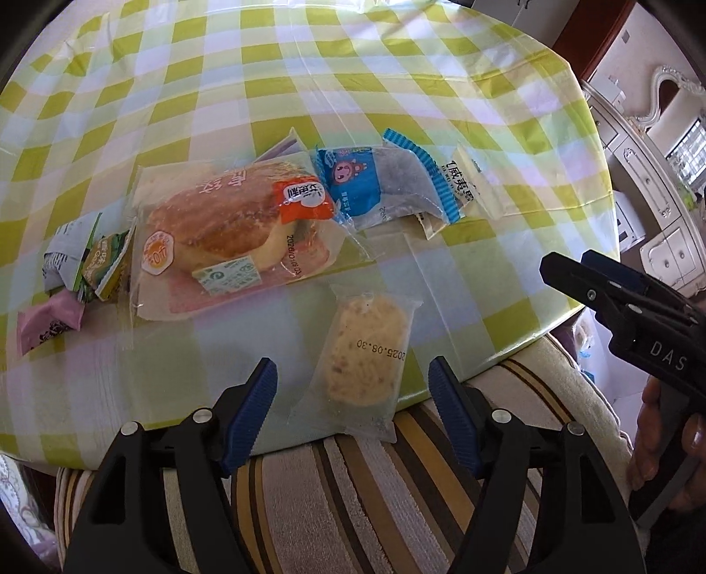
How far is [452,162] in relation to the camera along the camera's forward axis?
16.2 cm

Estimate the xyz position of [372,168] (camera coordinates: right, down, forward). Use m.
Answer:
(0.011, -0.073, 0.146)

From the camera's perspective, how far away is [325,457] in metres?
0.114

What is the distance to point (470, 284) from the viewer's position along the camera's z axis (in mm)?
175

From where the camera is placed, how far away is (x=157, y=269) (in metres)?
0.094

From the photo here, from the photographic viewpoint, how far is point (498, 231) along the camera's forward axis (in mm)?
203

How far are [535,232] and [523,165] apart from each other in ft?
0.381

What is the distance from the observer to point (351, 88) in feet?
0.826

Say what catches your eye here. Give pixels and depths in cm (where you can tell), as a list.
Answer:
- clear wrapper (362, 353)
- blue snack pack (379, 181): 14.3 cm
- white packet (477, 186): 16.0 cm
- large bread pack (230, 233): 10.7 cm

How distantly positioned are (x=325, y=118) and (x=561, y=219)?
281mm

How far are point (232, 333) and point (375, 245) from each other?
0.101 metres

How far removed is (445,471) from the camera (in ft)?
0.328

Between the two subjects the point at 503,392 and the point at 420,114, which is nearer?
the point at 503,392

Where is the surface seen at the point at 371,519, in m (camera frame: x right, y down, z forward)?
(0.007, 0.093, 0.084)

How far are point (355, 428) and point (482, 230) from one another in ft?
0.575

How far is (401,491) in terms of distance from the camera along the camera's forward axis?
0.094m

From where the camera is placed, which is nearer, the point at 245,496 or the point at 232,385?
the point at 245,496

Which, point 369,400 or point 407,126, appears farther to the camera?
point 407,126
